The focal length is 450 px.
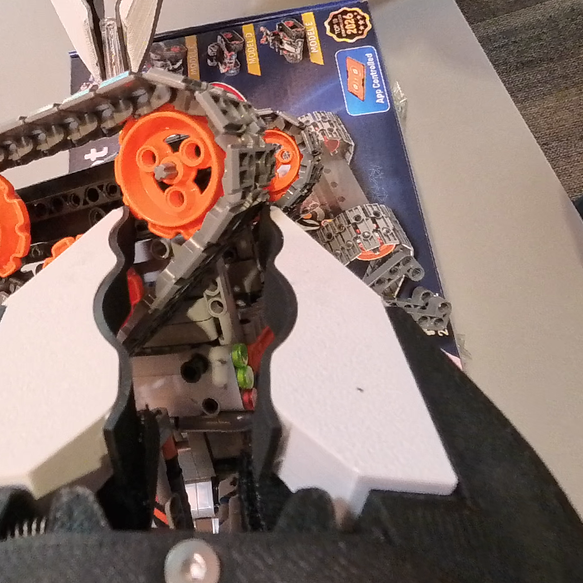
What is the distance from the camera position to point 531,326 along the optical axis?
1.086ft

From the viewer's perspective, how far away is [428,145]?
0.360 metres

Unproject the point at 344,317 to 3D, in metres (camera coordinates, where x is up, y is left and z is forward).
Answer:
(-0.005, -0.009, 0.095)

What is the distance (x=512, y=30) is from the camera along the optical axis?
1557 mm

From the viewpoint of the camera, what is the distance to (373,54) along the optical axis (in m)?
0.308

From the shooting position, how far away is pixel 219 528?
0.503 ft

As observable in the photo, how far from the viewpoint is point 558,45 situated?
1.545m

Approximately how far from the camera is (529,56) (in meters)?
1.535

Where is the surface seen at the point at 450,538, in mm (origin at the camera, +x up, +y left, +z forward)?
(-30, -18, 64)

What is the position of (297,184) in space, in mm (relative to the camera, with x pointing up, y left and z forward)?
(50, 1, 205)

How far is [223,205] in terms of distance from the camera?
0.351ft

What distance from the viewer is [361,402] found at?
7.8cm
